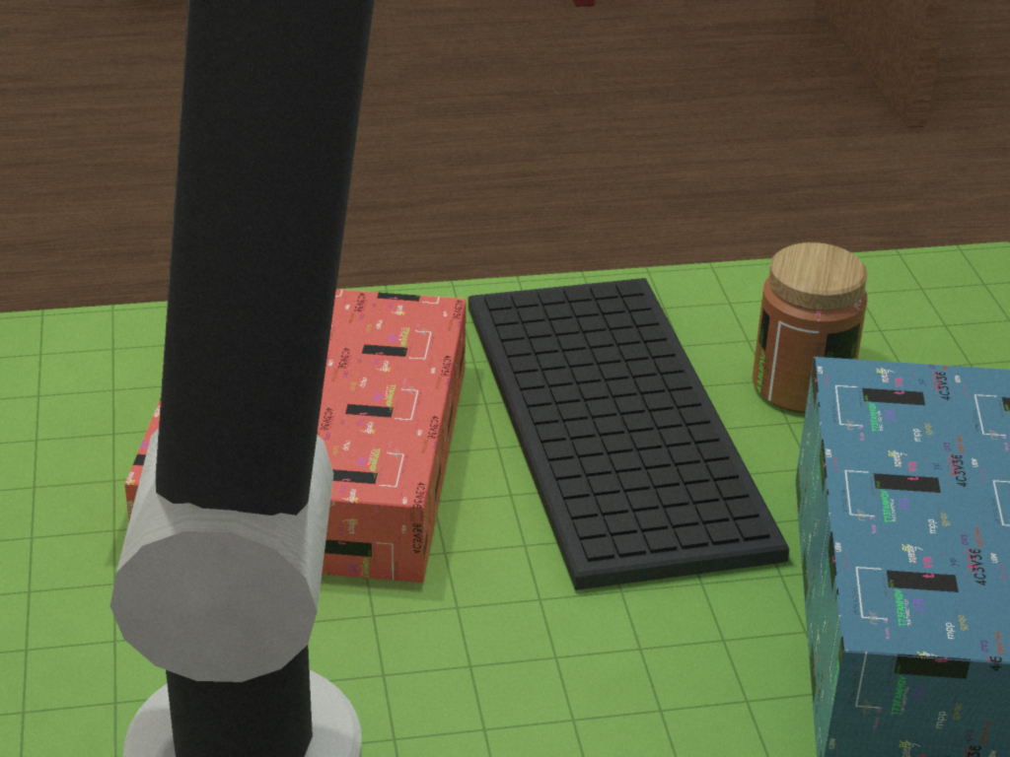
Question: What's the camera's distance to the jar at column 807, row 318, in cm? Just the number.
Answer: 119

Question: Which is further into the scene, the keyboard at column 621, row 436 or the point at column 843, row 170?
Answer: point at column 843, row 170

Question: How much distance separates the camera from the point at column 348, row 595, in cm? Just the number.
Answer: 108

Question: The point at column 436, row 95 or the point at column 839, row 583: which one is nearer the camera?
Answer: point at column 839, row 583

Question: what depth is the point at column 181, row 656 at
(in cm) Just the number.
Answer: 84

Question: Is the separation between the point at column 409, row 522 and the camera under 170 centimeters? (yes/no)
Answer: yes

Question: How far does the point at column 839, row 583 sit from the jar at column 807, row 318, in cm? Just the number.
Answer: 27

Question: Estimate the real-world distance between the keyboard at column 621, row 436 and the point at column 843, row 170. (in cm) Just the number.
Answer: 216

